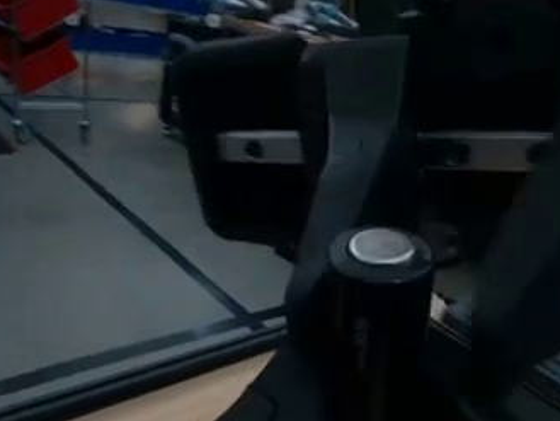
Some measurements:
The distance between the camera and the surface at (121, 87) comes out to 15.4 feet.
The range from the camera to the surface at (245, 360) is 2.0 feet.
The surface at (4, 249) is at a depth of 7.9 feet.
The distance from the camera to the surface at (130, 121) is 15.2 feet.
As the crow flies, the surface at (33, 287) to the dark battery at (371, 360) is 7.6 feet.
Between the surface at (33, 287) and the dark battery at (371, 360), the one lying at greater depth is the surface at (33, 287).
